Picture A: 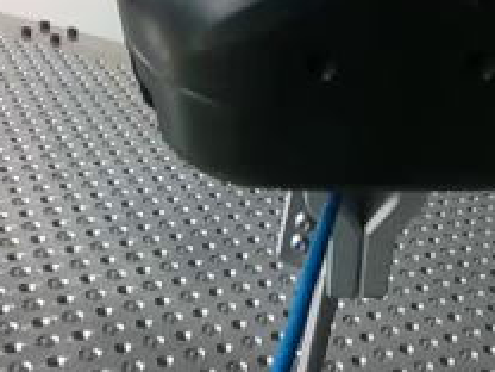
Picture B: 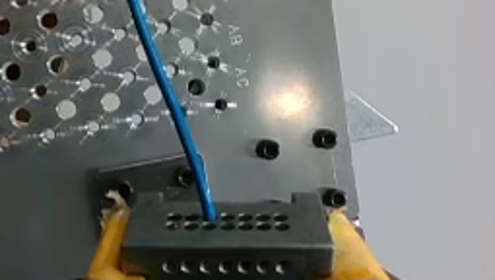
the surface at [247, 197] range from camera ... 11.1 inches
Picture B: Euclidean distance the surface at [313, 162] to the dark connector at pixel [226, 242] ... 7.0 inches
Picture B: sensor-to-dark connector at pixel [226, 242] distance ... 4.4 inches
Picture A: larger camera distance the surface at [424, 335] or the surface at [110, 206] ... the surface at [110, 206]
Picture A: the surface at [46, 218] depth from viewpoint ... 16.1 inches
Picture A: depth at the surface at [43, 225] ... 15.8 inches
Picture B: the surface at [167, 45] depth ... 10.5 inches
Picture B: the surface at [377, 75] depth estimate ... 12.4 inches
